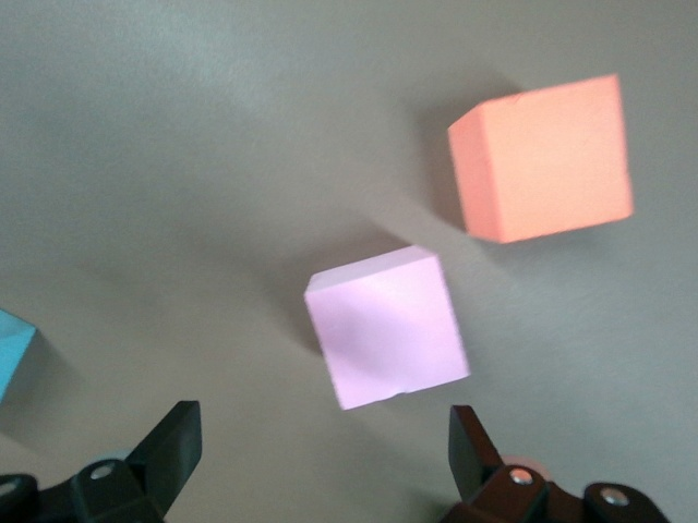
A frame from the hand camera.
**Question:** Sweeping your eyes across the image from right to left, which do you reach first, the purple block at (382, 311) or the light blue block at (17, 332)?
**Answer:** the purple block

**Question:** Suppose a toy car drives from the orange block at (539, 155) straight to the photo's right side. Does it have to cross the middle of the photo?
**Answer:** no

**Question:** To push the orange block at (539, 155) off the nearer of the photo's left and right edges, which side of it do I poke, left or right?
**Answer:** left

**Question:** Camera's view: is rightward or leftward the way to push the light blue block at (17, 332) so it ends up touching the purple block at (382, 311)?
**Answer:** rightward

